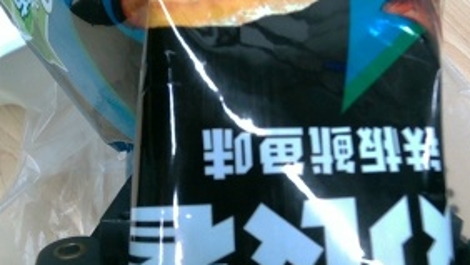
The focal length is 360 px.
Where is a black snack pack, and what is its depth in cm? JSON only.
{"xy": [294, 250], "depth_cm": 6.0}
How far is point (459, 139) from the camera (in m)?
0.213
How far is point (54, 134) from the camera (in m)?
0.228
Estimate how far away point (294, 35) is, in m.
0.061
